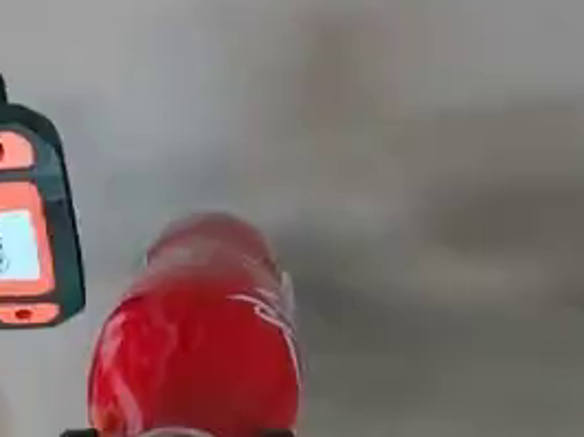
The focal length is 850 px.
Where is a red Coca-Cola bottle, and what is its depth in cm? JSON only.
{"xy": [194, 372], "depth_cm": 17.1}
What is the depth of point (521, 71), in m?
0.403
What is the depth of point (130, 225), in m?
0.570
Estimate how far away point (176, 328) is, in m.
0.184
